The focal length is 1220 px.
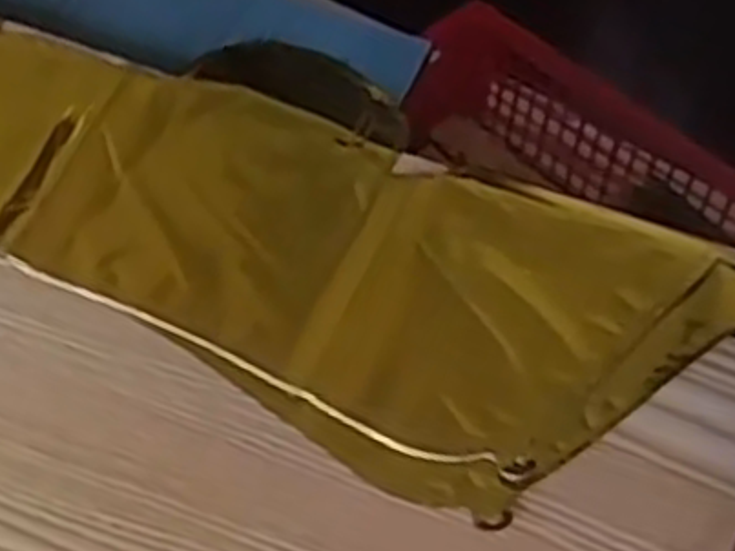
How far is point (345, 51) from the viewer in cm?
68.8

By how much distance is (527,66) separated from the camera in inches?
41.95

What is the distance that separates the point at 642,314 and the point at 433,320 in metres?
0.094

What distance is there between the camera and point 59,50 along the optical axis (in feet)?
2.008

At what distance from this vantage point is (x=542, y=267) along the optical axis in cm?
54.7

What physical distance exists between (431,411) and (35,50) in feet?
0.912

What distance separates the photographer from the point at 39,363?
50.9 centimetres

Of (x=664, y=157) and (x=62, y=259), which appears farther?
(x=664, y=157)

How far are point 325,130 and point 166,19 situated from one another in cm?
14.7

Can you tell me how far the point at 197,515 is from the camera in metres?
0.472

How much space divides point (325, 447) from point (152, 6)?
31.4 cm

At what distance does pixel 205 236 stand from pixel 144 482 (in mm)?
121

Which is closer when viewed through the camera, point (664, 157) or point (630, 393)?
point (630, 393)

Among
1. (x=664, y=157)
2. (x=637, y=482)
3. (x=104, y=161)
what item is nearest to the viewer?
(x=637, y=482)

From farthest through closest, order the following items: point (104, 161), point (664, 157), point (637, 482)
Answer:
point (664, 157) > point (104, 161) > point (637, 482)

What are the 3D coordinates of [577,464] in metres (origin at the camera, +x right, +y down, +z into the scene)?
(0.085, 0.076, 0.491)

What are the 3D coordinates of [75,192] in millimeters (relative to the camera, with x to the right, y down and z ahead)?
(-132, -37, 552)

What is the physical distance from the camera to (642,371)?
518mm

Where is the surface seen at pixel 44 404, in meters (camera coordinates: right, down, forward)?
(-0.133, 0.053, 0.498)

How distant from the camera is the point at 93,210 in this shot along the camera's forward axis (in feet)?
1.800

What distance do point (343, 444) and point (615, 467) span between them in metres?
0.110

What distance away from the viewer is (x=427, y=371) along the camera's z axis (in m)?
0.509
